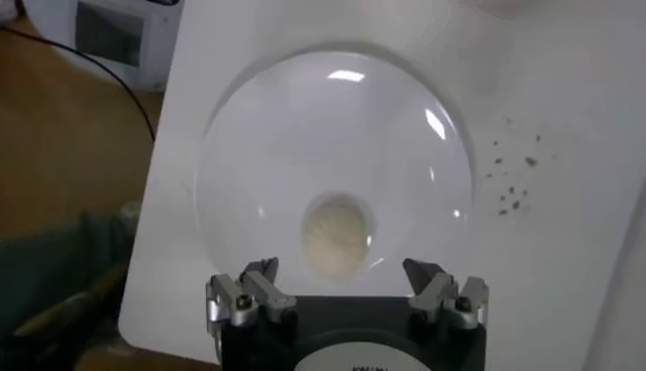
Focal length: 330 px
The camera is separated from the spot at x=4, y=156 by 43.3 inches.
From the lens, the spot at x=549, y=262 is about 16.5 inches away.
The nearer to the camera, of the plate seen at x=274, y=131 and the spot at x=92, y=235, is the plate seen at x=274, y=131.
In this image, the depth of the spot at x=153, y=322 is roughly 15.9 inches.
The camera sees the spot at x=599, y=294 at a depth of 16.8 inches.
